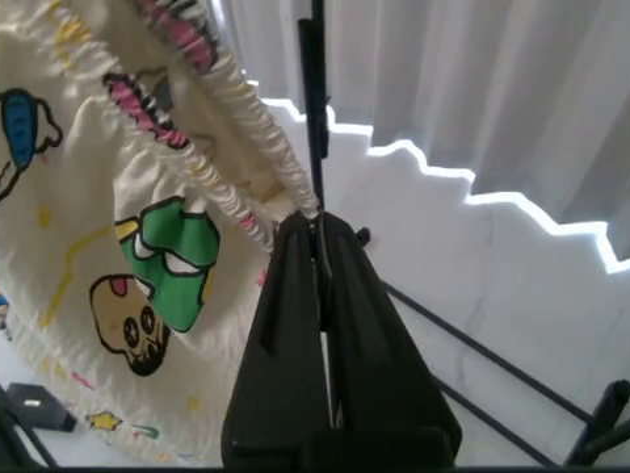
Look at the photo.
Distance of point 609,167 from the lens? 1.16 m.
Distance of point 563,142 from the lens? 1.20 m.
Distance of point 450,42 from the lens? 1.21 m.
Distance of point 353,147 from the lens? 1.56 m.
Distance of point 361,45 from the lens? 1.40 m.
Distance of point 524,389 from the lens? 1.03 m.
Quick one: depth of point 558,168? 1.26 m.
